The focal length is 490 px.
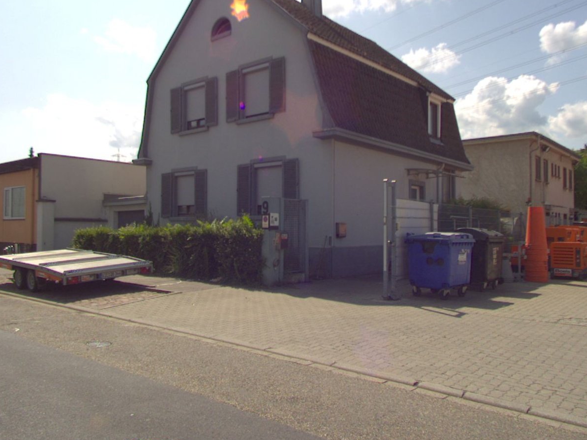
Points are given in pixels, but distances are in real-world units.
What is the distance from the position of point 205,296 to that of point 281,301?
6.61 feet

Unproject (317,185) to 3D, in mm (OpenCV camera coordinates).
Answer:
(682, -959, 14172)

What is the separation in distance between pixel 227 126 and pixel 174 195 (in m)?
3.67

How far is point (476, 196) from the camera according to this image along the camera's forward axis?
96.3ft

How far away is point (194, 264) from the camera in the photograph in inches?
505

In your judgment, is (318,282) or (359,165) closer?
(318,282)

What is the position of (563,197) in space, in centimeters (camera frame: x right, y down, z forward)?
(1828, -155, 3414)

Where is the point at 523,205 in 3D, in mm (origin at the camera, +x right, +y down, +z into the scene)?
(12715, -776, 27809)

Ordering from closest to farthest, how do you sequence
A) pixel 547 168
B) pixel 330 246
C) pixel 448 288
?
1. pixel 448 288
2. pixel 330 246
3. pixel 547 168

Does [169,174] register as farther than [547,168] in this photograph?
No

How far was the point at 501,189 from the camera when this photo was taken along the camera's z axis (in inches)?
1123

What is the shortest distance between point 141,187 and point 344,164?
12.0m

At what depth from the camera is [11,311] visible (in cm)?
1096

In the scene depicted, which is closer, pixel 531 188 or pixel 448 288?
pixel 448 288

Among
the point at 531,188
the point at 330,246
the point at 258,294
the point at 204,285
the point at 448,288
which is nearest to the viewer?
the point at 448,288

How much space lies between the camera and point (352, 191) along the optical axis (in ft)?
48.2

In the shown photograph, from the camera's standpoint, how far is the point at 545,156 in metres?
29.7

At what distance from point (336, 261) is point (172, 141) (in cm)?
836

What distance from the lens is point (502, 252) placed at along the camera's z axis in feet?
39.8

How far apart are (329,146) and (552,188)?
24.0 m

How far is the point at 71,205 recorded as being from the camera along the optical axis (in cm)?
2021

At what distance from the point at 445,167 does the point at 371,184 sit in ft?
18.5

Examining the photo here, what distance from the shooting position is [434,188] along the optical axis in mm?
19065
